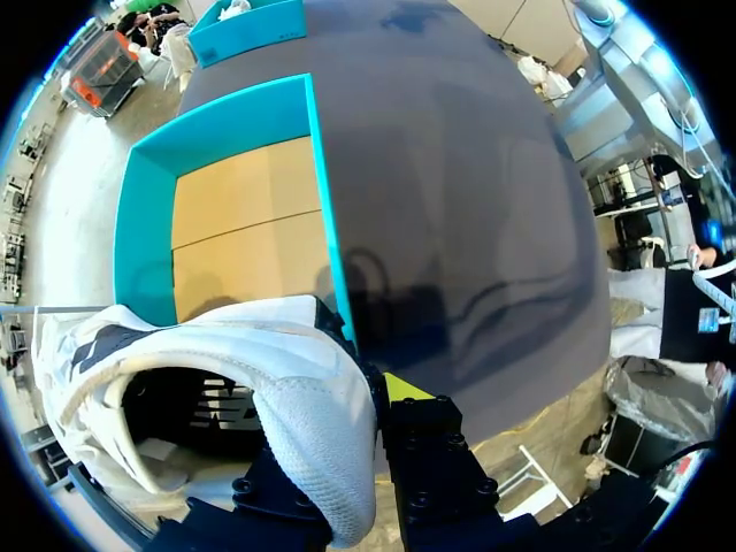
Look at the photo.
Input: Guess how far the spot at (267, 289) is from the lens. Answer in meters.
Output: I'd estimate 0.329 m.
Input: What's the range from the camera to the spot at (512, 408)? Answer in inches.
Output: That's 13.8 in.
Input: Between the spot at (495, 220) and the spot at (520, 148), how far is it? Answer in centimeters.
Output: My estimate is 21.2 cm.
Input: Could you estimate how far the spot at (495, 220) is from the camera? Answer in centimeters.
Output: Its depth is about 37.0 cm.
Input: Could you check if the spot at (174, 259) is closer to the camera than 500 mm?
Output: yes
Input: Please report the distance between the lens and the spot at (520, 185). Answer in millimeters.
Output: 381 mm.
